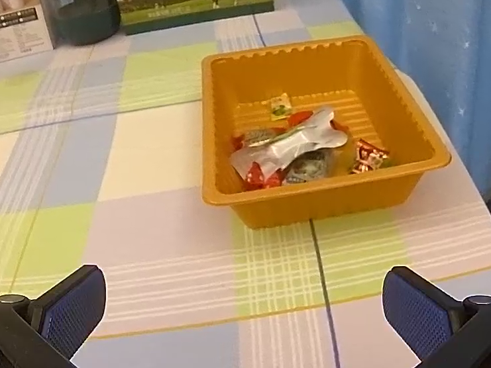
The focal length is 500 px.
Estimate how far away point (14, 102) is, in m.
0.723
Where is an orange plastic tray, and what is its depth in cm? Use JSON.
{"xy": [343, 74], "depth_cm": 62.0}
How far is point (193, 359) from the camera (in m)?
0.358
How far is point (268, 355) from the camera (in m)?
0.353
